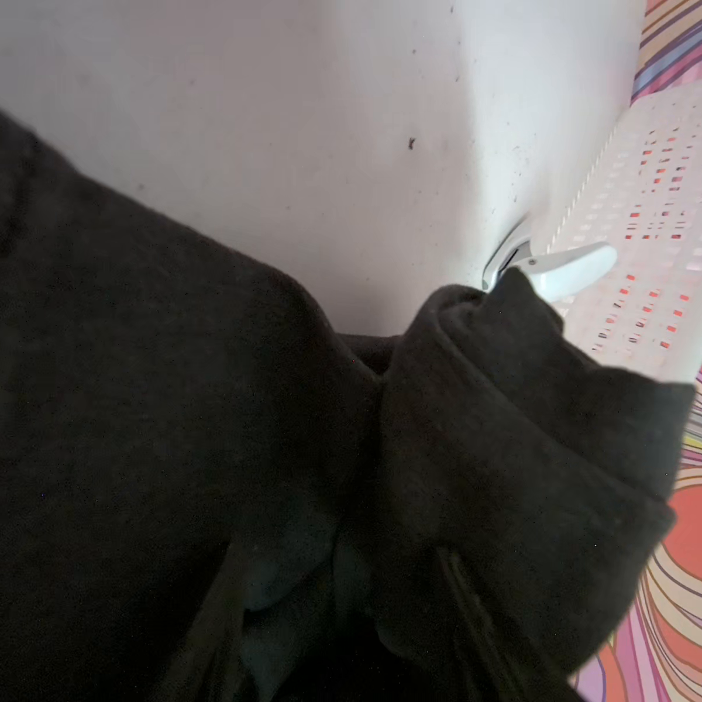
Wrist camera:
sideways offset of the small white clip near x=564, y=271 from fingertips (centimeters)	12.4 right
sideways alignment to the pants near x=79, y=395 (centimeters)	4.7 left
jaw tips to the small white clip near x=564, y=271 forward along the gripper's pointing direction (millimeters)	145
